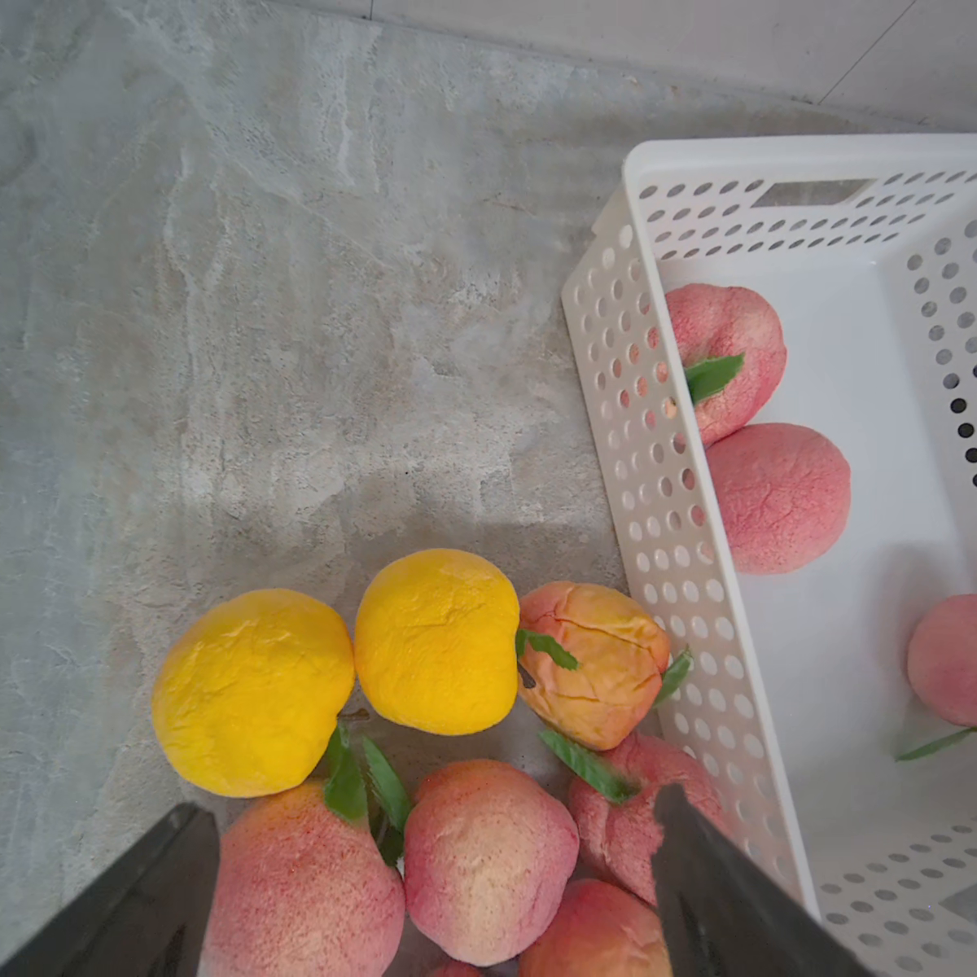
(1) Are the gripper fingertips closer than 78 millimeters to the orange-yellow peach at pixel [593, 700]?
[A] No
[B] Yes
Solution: [A]
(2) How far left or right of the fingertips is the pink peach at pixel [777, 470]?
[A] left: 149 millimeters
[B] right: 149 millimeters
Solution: [B]
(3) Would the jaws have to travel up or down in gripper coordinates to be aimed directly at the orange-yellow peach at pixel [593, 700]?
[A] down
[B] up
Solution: [A]
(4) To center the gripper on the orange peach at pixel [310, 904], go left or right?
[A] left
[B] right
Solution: [A]
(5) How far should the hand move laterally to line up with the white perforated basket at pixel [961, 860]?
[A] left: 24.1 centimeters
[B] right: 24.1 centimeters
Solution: [B]
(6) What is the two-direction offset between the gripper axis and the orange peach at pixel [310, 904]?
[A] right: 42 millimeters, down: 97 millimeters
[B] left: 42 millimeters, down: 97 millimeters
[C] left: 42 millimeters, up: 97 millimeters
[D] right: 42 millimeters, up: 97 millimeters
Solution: [B]
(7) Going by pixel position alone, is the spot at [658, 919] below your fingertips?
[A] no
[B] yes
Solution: [B]
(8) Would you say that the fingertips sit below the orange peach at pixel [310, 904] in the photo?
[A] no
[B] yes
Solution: [A]
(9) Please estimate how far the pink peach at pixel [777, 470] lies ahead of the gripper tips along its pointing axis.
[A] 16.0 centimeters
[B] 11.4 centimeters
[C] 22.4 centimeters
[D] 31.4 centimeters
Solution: [A]
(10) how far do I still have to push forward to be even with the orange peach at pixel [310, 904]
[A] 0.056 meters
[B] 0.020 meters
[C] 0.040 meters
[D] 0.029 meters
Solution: [C]
